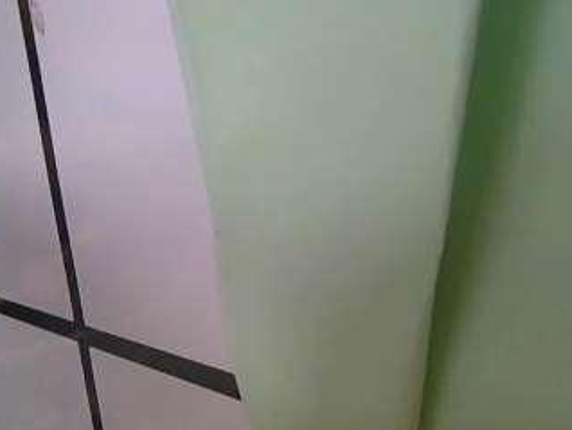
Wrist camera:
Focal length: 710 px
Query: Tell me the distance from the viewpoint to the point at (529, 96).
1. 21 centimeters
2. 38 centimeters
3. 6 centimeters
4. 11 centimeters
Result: 3
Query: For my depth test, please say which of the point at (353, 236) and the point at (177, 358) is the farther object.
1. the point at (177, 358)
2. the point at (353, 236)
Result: 1
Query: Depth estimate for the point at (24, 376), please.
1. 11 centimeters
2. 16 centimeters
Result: 2
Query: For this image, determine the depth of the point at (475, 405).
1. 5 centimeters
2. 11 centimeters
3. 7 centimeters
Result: 3
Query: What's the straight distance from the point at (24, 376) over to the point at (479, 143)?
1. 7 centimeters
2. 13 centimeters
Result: 2
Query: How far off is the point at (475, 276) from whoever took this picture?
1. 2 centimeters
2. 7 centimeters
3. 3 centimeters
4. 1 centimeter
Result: 2
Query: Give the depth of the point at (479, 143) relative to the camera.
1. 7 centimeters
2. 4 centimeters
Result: 1
